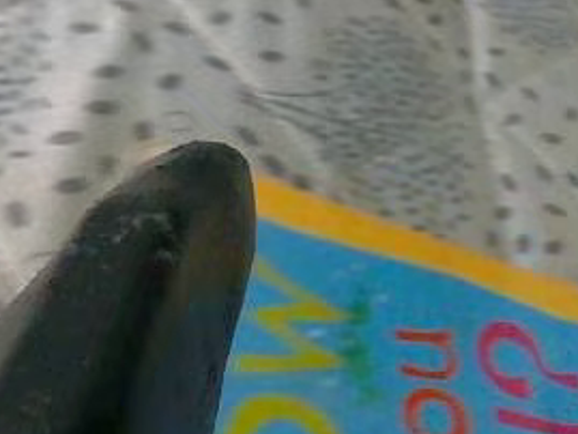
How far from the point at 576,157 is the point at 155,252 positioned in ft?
0.95

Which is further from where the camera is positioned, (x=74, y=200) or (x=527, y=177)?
(x=527, y=177)

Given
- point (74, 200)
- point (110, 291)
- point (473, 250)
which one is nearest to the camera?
point (110, 291)

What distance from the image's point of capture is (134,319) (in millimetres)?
67

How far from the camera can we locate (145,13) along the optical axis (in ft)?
0.97

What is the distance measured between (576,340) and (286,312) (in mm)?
100

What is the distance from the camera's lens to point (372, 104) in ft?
1.01

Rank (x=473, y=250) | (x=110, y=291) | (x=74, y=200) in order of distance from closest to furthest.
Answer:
(x=110, y=291), (x=74, y=200), (x=473, y=250)

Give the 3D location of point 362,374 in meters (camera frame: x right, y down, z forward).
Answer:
(0.020, 0.043, 0.242)

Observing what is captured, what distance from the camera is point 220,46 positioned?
0.30m

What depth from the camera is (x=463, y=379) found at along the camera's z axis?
0.25 meters

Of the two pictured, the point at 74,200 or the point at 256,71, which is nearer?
the point at 74,200

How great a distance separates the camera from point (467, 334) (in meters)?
0.26

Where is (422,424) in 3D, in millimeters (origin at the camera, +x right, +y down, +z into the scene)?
(37, 56, 240)

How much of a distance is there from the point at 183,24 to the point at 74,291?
0.789 feet

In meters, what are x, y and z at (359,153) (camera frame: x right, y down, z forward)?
(0.024, -0.021, 0.294)

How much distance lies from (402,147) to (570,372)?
0.308ft

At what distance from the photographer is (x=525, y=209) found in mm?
310

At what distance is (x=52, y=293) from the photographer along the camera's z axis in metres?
0.07

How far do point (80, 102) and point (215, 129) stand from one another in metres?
0.04

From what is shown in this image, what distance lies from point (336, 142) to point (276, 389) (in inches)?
3.76

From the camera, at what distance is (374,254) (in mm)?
268
